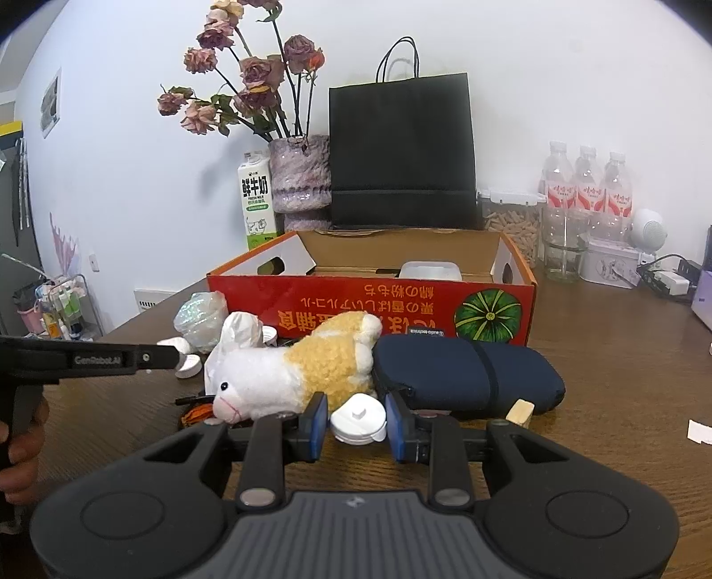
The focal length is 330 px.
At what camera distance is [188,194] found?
2.771 feet

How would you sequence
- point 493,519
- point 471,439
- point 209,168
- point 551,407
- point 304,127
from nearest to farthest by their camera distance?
point 493,519, point 471,439, point 551,407, point 304,127, point 209,168

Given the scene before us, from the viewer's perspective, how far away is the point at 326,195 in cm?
60.2

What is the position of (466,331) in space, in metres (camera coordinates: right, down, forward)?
(0.096, 0.008, 0.281)

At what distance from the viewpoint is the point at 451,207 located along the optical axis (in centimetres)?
50.9

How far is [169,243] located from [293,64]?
765 mm

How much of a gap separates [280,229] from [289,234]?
19.5 centimetres

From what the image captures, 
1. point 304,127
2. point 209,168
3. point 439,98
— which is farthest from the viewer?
point 209,168

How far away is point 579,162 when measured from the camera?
456 mm

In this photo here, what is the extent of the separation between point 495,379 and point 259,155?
0.66 m

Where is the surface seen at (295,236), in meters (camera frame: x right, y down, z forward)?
(-0.101, -0.139, 0.524)

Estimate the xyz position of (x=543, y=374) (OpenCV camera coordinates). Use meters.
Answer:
(0.133, 0.038, 0.210)

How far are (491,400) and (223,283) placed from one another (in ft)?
0.93

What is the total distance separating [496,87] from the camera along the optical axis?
471 millimetres

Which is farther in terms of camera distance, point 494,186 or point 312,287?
point 494,186

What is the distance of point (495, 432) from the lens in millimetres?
82

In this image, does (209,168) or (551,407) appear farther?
(209,168)

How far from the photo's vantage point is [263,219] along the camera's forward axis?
0.67 meters

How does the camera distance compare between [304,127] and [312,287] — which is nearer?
[312,287]

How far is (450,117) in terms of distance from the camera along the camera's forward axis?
44.1cm

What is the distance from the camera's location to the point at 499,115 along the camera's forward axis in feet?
1.63

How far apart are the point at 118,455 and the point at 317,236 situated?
0.43 m

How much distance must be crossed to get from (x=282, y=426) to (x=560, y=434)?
198 millimetres
